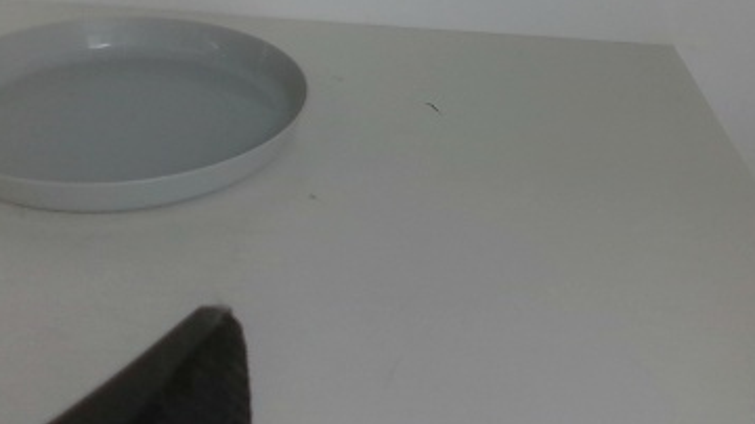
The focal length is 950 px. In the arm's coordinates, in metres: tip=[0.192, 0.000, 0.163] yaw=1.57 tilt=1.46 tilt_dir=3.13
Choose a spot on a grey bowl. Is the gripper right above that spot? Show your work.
Grey bowl: at (101, 114)
Spot straight below the gripper: below the image
Error right in the image ≈ -0.184 m
Error up in the image ≈ 0.352 m
Image right, in the arm's axes = (cos(yaw), sin(yaw)) = (cos(1.57), sin(1.57)) = (0.001, 1.000)
Image up, in the arm's axes = (-sin(yaw), cos(yaw)) = (-1.000, 0.001)
Move = error right × image right + error up × image up = -0.184 × (0.001, 1.000) + 0.352 × (-1.000, 0.001) = (-0.352, -0.184) m
Goal = tip + move = (0.192, 0.000) + (-0.352, -0.184) = (-0.160, -0.184) m
Distance to move = √((-0.352)² + (-0.184)²) = 0.397 m
Lined up (within 0.02 m)? 0.397 ≥ 0.02, so no
